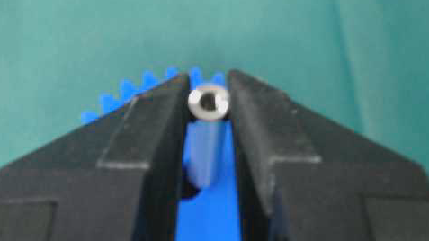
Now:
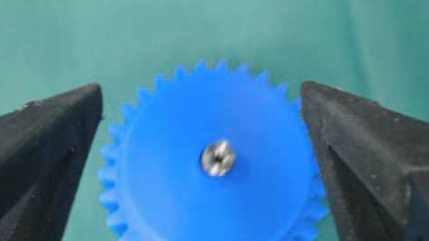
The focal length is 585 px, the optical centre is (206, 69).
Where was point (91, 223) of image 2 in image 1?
hidden
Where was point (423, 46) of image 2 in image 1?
[411, 46]
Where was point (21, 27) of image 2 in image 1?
out of view
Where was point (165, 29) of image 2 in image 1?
[140, 17]
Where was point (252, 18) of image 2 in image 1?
[234, 9]
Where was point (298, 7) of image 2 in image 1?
out of view
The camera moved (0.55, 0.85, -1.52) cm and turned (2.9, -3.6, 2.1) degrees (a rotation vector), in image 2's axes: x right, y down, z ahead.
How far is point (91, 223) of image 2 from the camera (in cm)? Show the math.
Match in image 1: hidden, so can't triangulate
Estimated depth ≈ 21.3 cm
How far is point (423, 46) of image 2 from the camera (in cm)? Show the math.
Match in image 1: (411, 46)
Lens distortion: small
With the camera's turn undone = (411, 46) rotated by (-2.9, 3.6, -2.1) degrees = (453, 67)
Disparity in x = 453 − 423 = 30 px
Pixels from centre = 453 − 206 = 247 px
Depth = (focal length × move right − pixels from centre × move ahead) ÷ disparity = (585 × 0.55 − 247 × (-1.52)) ÷ 30 = (321.75 − (-375.44)) ÷ 30 = 697.19 ÷ 30 = 23.2 cm
